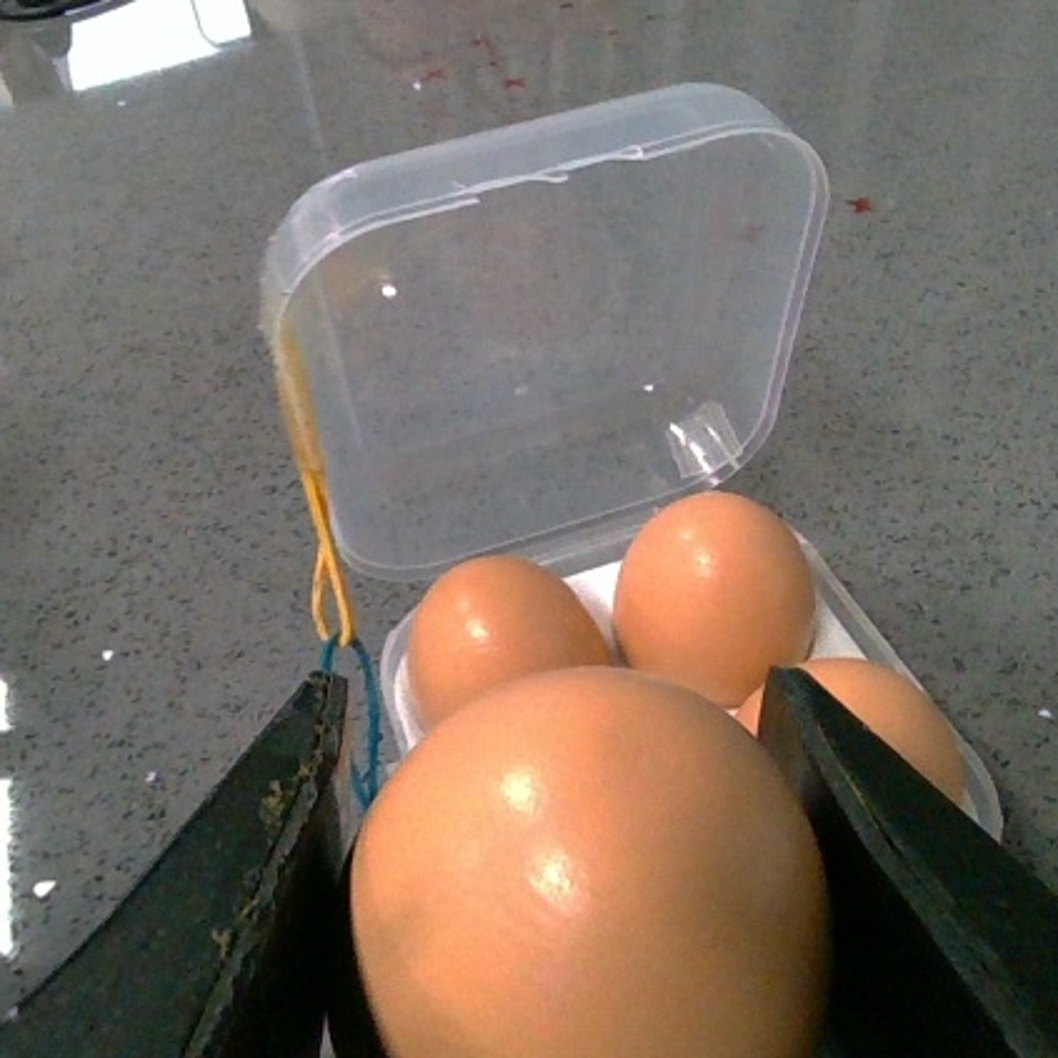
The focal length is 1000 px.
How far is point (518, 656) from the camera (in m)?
0.188
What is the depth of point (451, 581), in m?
0.201
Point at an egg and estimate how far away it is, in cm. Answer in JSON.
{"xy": [586, 869], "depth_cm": 6.9}
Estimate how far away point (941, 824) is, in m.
0.075
